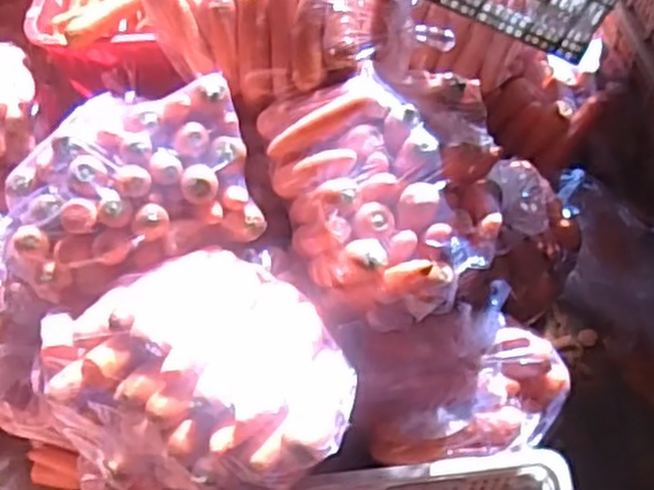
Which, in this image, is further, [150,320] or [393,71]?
[393,71]

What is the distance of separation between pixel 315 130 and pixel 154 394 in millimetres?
408

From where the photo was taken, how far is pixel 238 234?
1057 mm

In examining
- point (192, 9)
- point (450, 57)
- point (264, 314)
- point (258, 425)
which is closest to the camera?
point (258, 425)

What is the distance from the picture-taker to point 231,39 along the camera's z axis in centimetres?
111.3

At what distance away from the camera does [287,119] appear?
43.36 inches

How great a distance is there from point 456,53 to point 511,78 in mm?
131

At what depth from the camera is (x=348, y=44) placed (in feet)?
3.462

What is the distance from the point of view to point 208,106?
1.038 meters

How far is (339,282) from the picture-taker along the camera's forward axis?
979 millimetres

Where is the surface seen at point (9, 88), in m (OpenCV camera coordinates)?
(-0.566, -0.282, 1.384)

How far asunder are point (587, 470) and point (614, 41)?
2.618 ft

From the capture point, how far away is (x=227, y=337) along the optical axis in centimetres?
92.5

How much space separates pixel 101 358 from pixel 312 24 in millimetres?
527

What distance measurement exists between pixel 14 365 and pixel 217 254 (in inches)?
12.67

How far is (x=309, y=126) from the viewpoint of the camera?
1056mm

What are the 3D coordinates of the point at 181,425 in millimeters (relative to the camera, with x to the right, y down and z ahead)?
(-161, 200, 872)

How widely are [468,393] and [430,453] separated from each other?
3.65 inches

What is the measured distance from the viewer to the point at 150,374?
35.16 inches

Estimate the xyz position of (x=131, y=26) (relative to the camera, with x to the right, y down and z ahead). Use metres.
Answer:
(-0.382, -0.432, 1.499)

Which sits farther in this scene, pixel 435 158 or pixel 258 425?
pixel 435 158

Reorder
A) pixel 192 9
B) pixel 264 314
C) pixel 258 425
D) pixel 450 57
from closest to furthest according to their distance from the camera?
pixel 258 425
pixel 264 314
pixel 192 9
pixel 450 57
